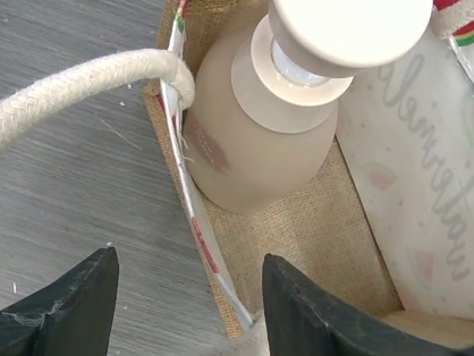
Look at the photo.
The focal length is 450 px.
Which direction and how far sideways to align the fingertips with the tan bottle seen at <259, 127>? Give it in centimeters. Tell me briefly. Approximately 2.9 centimetres right.
You're trying to reach the bag seen at <438, 175>. Move left or right? Tell me briefly. I'm going with right.
I need the approach-axis distance from the fingertips to the tan bottle seen at <259, 127>. Give it in centimeters. Tell me briefly. 6.5 centimetres in the pointing direction.
Camera distance of the bag seen at <438, 175>? Give it in centimeters. Tell me briefly. Depth: 25.9 centimetres.
